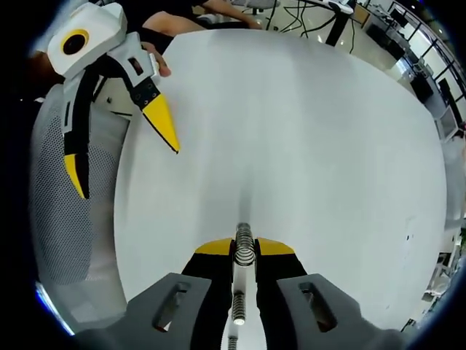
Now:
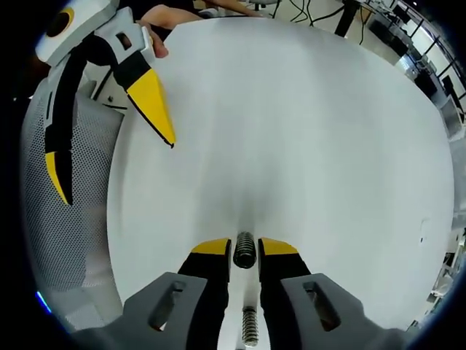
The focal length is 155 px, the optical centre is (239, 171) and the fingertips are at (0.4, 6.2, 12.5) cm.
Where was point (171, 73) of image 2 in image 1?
[173, 86]
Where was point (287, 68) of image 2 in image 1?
[278, 79]
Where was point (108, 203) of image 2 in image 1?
[115, 200]
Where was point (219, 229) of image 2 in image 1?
[219, 227]
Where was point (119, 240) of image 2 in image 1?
[125, 235]
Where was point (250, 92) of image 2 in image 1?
[243, 103]
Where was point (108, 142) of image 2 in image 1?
[115, 145]
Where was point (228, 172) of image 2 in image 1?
[225, 176]
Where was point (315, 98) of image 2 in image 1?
[303, 107]
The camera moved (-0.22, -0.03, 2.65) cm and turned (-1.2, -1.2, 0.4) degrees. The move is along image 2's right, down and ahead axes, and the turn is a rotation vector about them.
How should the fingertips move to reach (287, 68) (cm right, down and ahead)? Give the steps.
Match in image 1: (278, 79)
Lens distortion: too large to triangulate
Depth by eye ≈ 18.3 cm
Right of the camera ≈ 7.2 cm
Down from the camera ≈ -15.2 cm
Offset = (right, down, depth) − fingertips = (7.2, -15.2, 18.3) − (0.4, 6.2, 12.5) = (6.8, -21.4, 5.8) cm
Would closing now pinch that exact spot? no
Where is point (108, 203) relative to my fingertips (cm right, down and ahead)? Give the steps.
Match in image 1: (115, 200)
Lens distortion: too large to triangulate
Depth by eye ≈ 15.4 cm
Right of the camera ≈ -18.2 cm
Down from the camera ≈ 4.4 cm
Offset = (right, down, depth) − fingertips = (-18.2, 4.4, 15.4) − (0.4, 6.2, 12.5) = (-18.6, -1.8, 2.9) cm
Would closing now pinch that exact spot? no
